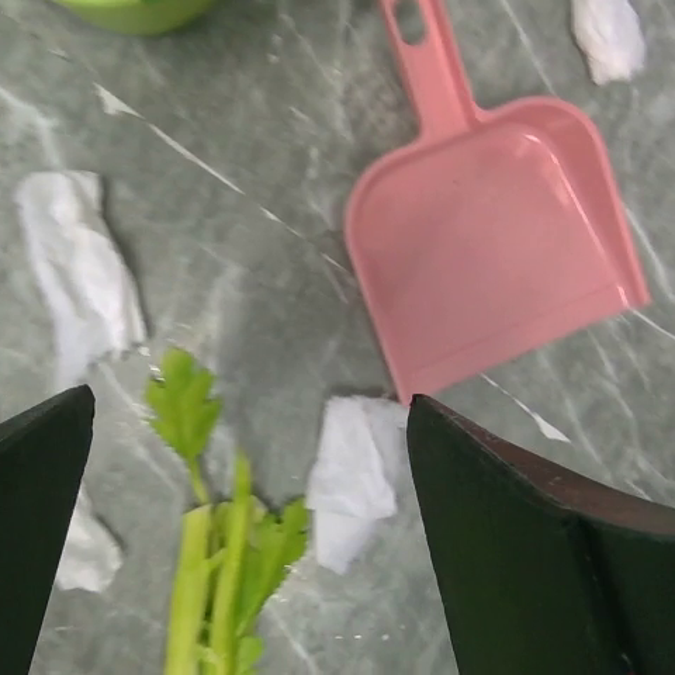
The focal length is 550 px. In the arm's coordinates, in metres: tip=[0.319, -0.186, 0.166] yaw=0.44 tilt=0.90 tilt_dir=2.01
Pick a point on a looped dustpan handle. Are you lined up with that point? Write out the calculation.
Looped dustpan handle: at (431, 63)
Spot straight below the gripper: (264, 377)
Gap right in the image ≈ 0.082 m
Gap up in the image ≈ 0.155 m
Image right, in the arm's axes = (cos(yaw), sin(yaw)) = (cos(0.44), sin(0.44)) = (0.905, 0.426)
Image up, in the arm's axes = (-sin(yaw), cos(yaw)) = (-0.426, 0.905)
Move = gap right * image right + gap up * image up = 0.082 * (0.905, 0.426) + 0.155 * (-0.426, 0.905) = (0.008, 0.175) m
Goal = tip + move = (0.319, -0.186) + (0.008, 0.175) = (0.327, -0.011) m
Length of the move = sqrt(0.008^2 + 0.175^2) = 0.175 m
Lined up (within 0.02 m)? 0.175 >= 0.02, so no
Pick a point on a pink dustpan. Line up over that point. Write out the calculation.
Pink dustpan: at (490, 242)
Spot straight below the gripper: (264, 377)
Gap right in the image ≈ 0.122 m
Gap up in the image ≈ 0.074 m
Image right, in the arm's axes = (cos(yaw), sin(yaw)) = (cos(0.44), sin(0.44)) = (0.905, 0.426)
Image up, in the arm's axes = (-sin(yaw), cos(yaw)) = (-0.426, 0.905)
Move = gap right * image right + gap up * image up = 0.122 * (0.905, 0.426) + 0.074 * (-0.426, 0.905) = (0.079, 0.119) m
Goal = tip + move = (0.319, -0.186) + (0.079, 0.119) = (0.398, -0.067) m
Length of the move = sqrt(0.079^2 + 0.119^2) = 0.143 m
Lined up before moving (within 0.02 m)? 0.143 >= 0.02, so no
